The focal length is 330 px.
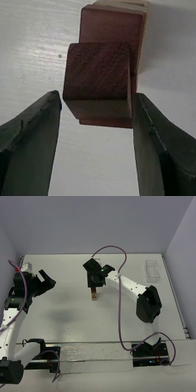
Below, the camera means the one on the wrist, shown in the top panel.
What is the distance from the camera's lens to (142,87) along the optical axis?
10.90 inches

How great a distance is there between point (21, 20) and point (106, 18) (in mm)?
134

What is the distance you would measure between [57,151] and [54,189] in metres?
0.043

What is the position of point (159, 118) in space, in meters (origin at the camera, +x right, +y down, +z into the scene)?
(0.021, 0.007, 0.112)

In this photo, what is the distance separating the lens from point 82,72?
150 millimetres

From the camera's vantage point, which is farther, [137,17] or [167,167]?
[137,17]

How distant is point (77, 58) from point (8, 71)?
0.154 metres

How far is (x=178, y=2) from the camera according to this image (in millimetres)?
245

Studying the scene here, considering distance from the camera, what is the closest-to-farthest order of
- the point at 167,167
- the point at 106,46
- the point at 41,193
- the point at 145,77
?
the point at 167,167 < the point at 41,193 < the point at 106,46 < the point at 145,77

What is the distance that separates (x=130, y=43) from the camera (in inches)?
6.21

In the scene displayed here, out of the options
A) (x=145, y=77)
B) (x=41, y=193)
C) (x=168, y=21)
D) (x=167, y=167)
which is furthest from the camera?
(x=145, y=77)

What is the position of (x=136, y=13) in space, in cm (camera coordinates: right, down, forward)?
(1.8, -4.0, 15.5)

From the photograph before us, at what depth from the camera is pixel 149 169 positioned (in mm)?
87

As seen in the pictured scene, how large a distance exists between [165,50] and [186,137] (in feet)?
0.575

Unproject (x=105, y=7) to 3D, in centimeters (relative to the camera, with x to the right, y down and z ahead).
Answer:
(0.4, -4.4, 16.0)

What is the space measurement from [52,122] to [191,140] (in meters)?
0.058

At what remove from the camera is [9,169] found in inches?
3.09

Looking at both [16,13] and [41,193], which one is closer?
[41,193]

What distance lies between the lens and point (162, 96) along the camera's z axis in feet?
0.908

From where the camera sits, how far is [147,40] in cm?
26.0

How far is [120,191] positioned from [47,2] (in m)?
0.183

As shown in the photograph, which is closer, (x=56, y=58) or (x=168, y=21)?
(x=168, y=21)

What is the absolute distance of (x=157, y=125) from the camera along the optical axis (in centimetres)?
10.5
